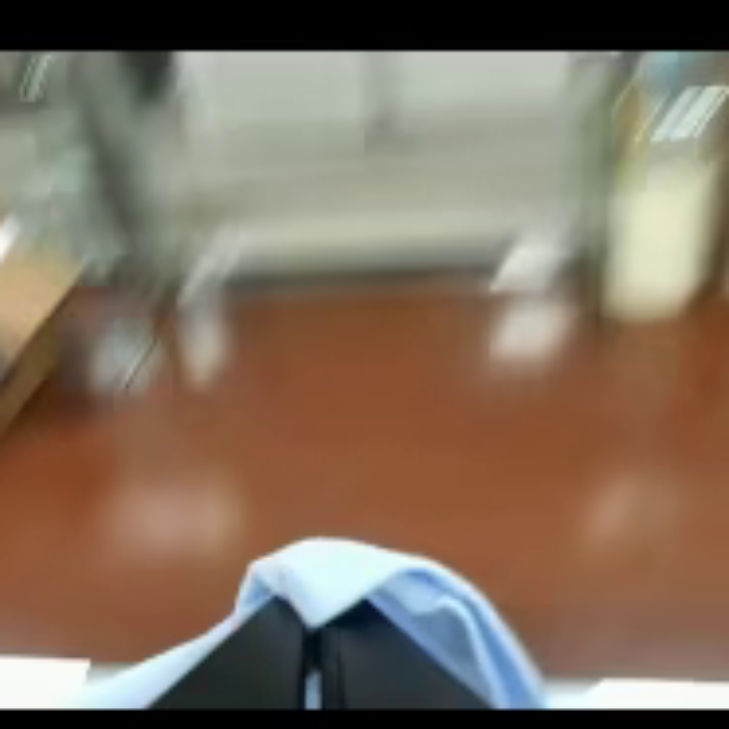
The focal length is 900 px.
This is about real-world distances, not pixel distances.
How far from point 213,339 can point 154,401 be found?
0.13 m

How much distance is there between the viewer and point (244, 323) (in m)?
1.14

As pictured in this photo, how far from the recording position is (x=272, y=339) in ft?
3.62

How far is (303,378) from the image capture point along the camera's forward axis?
103.7 centimetres

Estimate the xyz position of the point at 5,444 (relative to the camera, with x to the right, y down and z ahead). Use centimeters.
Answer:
(-40.5, 9.0, 98.9)

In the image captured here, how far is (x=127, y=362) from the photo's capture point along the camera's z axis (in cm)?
108.7

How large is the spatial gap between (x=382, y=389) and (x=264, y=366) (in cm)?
15.1

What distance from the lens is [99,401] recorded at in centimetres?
103.4

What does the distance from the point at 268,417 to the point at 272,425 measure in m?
0.01

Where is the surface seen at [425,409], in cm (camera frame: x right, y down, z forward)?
(6.5, 4.9, 97.1)

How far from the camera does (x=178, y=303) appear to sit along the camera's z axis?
3.880ft

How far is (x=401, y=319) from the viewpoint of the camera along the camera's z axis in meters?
1.11

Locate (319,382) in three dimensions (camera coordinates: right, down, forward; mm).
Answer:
(-52, 20, 1026)

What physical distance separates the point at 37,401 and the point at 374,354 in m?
0.40

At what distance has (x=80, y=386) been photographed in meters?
1.06

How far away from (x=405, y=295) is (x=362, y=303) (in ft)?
0.18

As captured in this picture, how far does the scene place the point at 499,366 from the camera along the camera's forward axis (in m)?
1.02

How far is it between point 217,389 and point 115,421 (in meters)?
0.12
